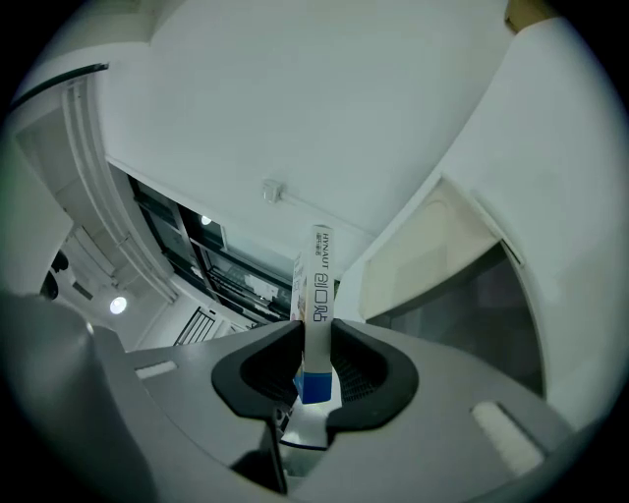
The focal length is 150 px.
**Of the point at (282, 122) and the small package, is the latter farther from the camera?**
No.

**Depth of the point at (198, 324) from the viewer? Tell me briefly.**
Looks like 328.6 centimeters.

